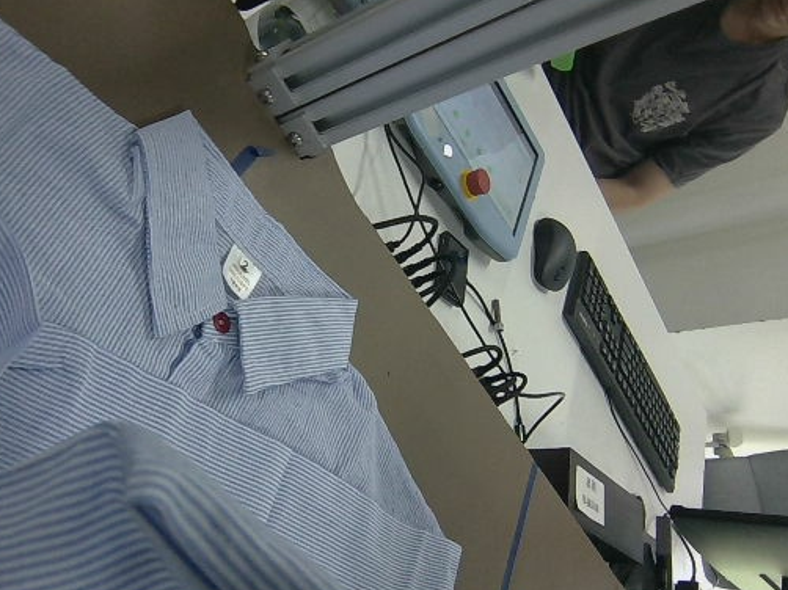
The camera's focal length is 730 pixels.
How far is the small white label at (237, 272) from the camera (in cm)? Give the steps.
Physical size ~ 2.4 cm
Edges: (226, 259), (252, 289)
Size in pixels = sqrt((252 - 226)**2 + (289 - 259)**2) = 40 px
Depth = focal length * physical size / size in pixels = 730 * 2.4 / 40 = 43.8 cm
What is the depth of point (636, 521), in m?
0.93
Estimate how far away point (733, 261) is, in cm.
211.2
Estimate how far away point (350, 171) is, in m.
0.70
